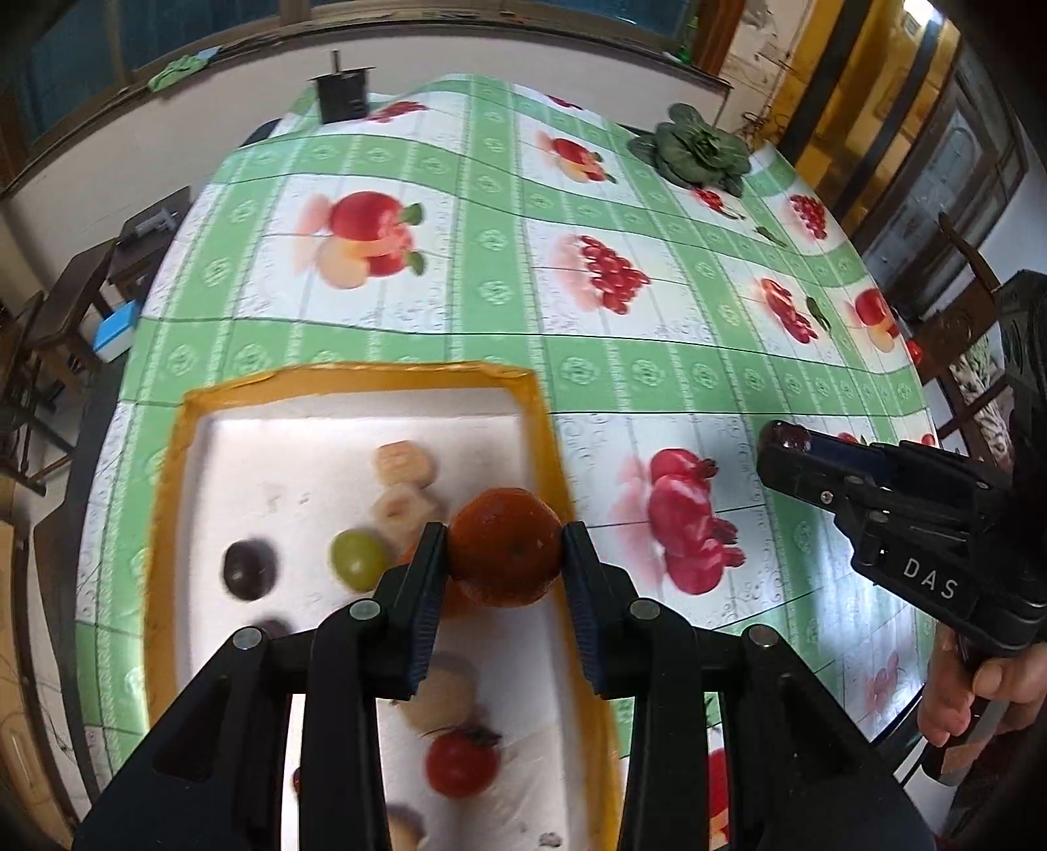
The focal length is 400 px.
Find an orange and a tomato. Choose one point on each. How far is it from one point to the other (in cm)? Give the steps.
Orange: pixel (503, 542), depth ≈ 10.4 cm
Tomato: pixel (463, 757), depth ≈ 12.0 cm
Difference across the image ≈ 10.1 cm
Depth difference = 12.0 - 10.4 = 1.6 cm
Distance = sqrt(difference across the image^2 + depth difference^2) = sqrt(10.1^2 + 1.6^2) = 10.2 cm
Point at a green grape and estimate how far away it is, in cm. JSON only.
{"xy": [358, 550], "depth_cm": 15.7}
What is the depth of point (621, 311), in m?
0.278
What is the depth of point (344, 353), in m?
0.225
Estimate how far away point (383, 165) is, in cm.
26.5
